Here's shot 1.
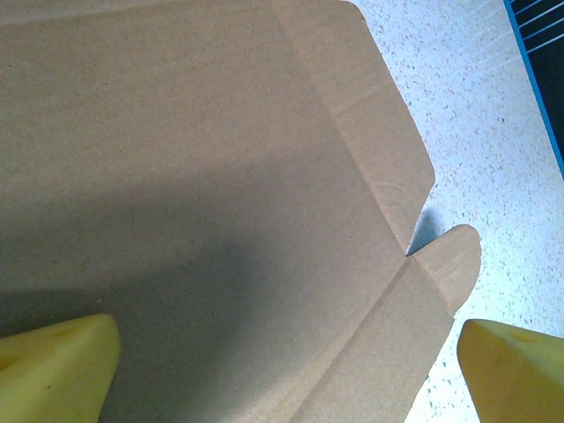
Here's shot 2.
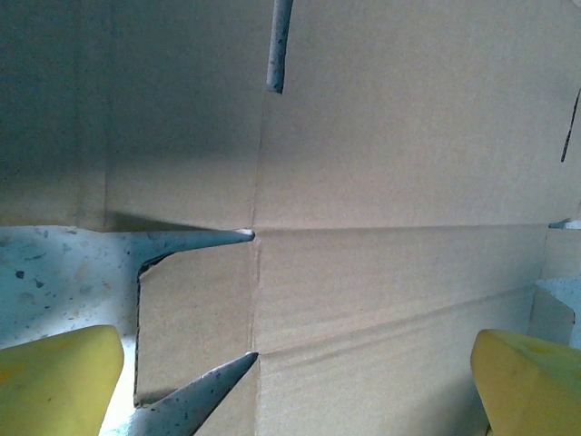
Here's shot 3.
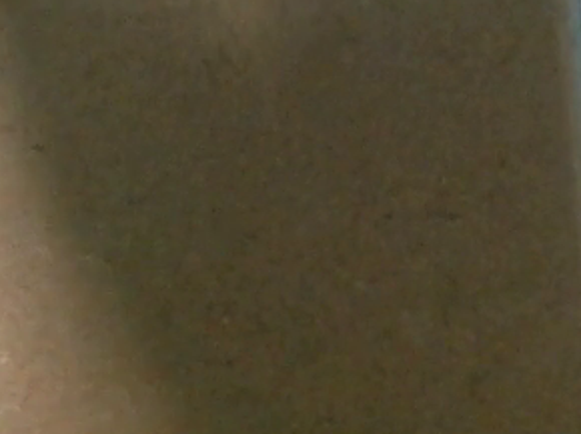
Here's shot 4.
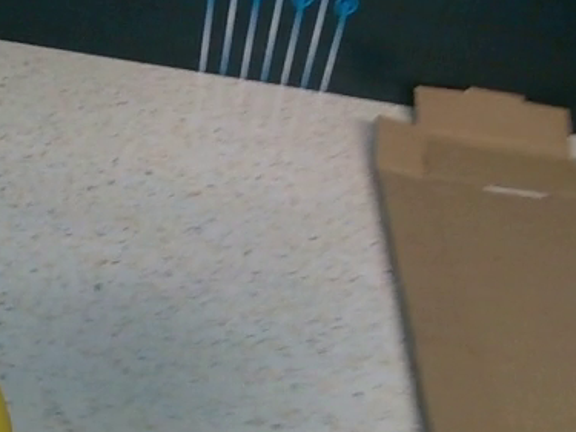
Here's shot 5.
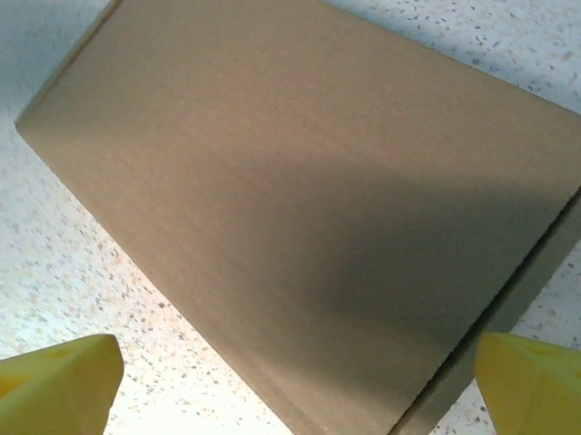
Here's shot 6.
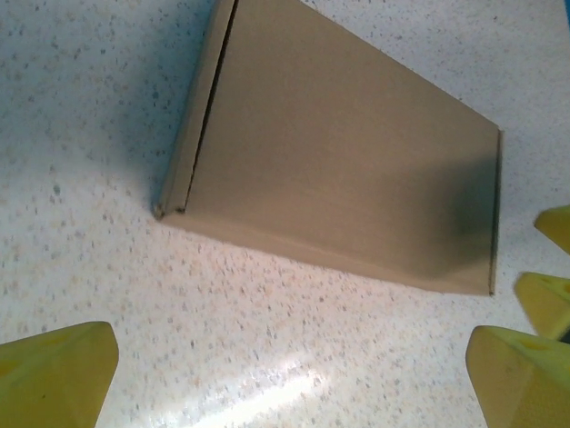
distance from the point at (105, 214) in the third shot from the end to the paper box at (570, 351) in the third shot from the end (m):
0.315
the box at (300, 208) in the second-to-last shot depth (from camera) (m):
0.154
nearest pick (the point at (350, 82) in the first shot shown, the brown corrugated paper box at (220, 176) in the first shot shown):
brown corrugated paper box at (220, 176) in the first shot shown
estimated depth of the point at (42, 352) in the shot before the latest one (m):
0.080
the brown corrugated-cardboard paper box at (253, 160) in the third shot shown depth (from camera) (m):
0.057
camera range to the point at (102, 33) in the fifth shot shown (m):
0.223
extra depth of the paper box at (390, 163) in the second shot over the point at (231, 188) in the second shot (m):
0.046
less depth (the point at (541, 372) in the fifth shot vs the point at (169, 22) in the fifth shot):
point at (541, 372) in the fifth shot
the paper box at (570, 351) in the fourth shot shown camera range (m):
0.387
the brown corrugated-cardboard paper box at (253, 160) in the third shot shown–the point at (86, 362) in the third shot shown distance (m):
0.020
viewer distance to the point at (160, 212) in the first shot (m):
0.117
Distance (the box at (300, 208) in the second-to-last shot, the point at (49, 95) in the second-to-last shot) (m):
0.187
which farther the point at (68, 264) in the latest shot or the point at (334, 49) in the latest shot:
point at (334, 49) in the latest shot
